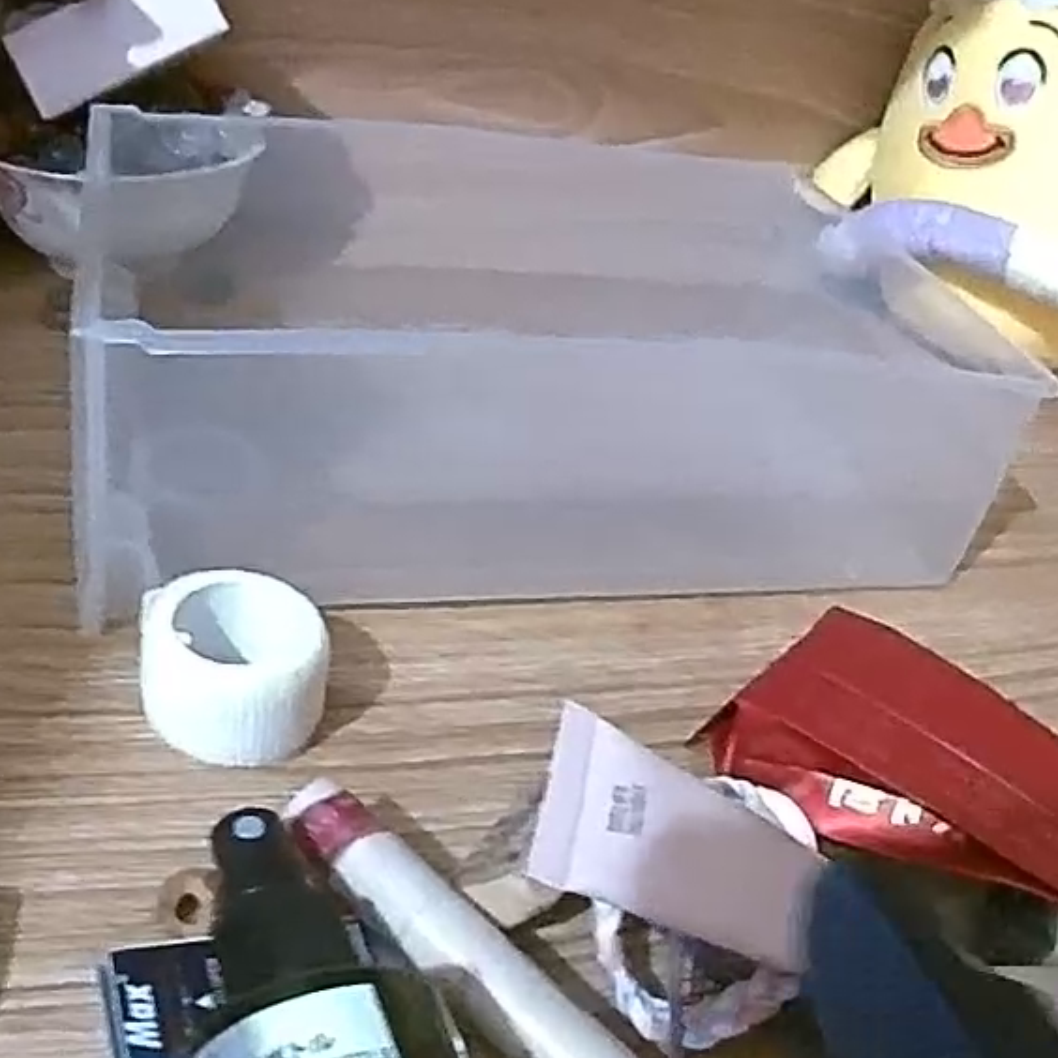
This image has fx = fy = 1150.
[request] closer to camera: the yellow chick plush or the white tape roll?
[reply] The white tape roll is in front.
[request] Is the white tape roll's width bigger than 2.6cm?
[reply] yep
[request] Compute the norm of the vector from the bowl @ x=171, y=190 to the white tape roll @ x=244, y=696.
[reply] approx 20.3cm
